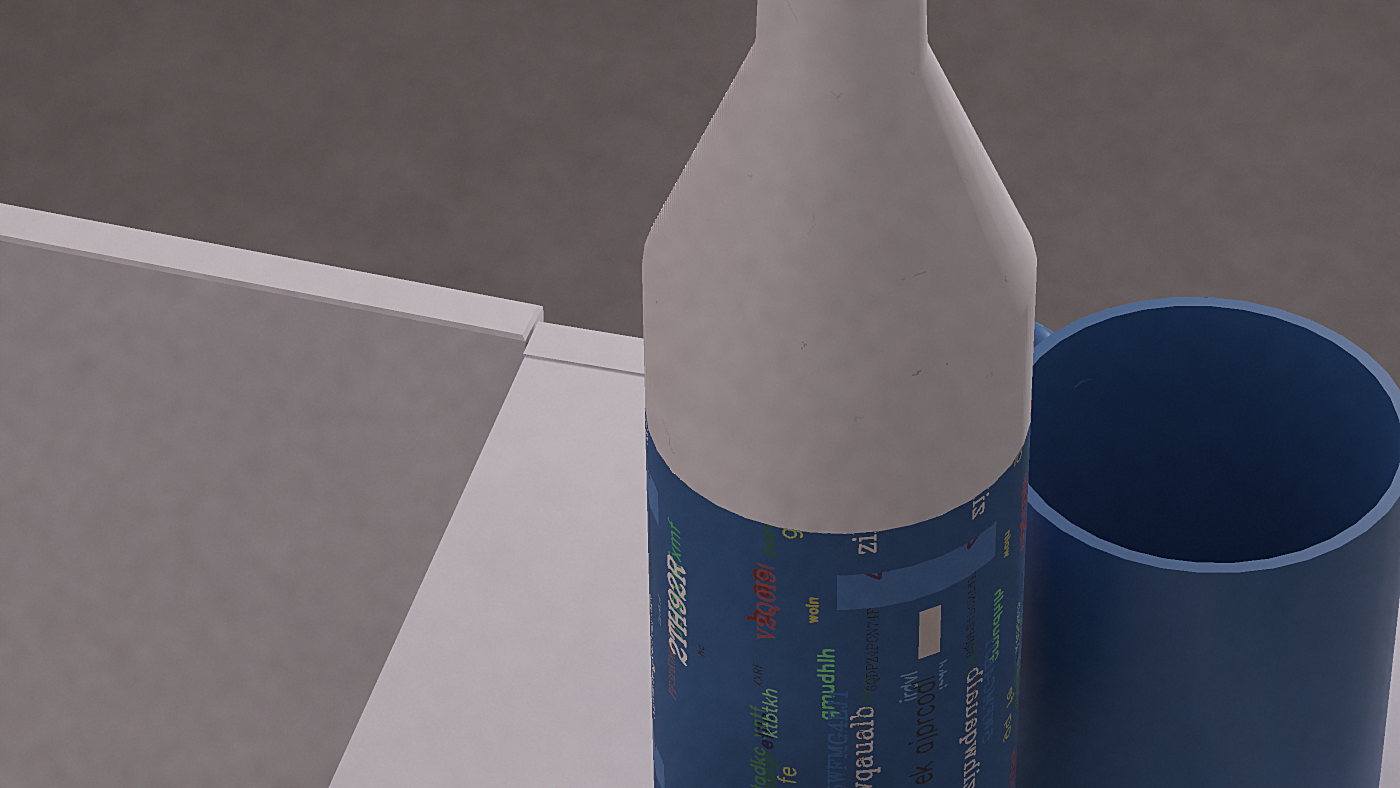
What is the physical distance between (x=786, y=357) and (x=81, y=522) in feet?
1.427

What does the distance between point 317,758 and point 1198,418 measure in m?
0.342

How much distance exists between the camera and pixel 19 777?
1397mm

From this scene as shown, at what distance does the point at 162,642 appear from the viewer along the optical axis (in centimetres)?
134.3

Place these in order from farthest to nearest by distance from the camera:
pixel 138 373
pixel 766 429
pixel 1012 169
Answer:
pixel 1012 169 → pixel 138 373 → pixel 766 429

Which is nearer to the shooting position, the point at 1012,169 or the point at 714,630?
the point at 714,630

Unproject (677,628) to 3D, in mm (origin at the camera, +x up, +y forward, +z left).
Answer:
(-47, 993, 4)

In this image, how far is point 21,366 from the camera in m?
1.292

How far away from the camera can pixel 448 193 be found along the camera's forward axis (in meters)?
2.969

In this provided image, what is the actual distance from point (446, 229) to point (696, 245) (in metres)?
2.013

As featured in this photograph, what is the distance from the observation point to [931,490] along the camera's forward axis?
0.951 m

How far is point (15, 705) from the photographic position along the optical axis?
1.378m

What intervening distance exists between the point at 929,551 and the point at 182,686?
43.5cm

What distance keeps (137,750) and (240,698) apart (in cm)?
4.4

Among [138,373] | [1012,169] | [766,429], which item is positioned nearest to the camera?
[766,429]

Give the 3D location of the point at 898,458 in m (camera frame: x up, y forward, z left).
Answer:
(-0.012, 0.942, -0.038)

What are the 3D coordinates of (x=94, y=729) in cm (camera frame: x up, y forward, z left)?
(-9.3, 137.4, 16.7)

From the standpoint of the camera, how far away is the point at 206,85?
3053 mm

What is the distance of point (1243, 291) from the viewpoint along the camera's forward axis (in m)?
2.891

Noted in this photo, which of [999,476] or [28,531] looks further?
[28,531]

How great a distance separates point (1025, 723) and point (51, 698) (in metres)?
0.388

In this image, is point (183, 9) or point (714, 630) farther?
point (183, 9)

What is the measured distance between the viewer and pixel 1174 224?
2.939 meters
